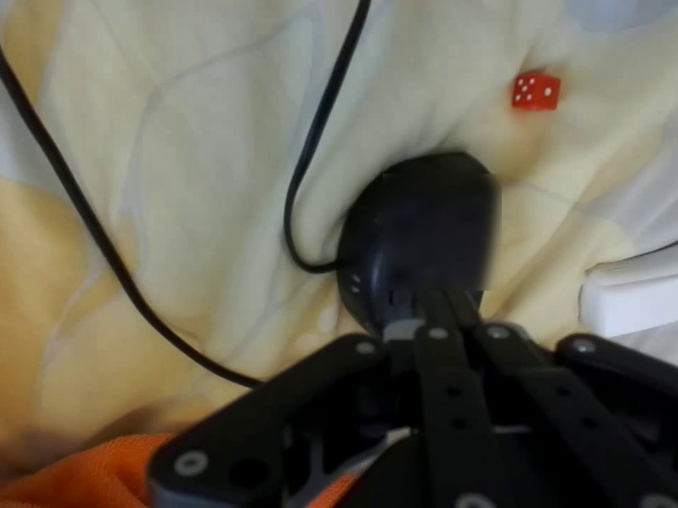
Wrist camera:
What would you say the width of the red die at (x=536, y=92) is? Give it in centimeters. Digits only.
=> 2.2
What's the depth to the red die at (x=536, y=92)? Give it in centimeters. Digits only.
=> 24.1
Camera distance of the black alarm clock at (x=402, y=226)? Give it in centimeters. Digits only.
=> 22.1
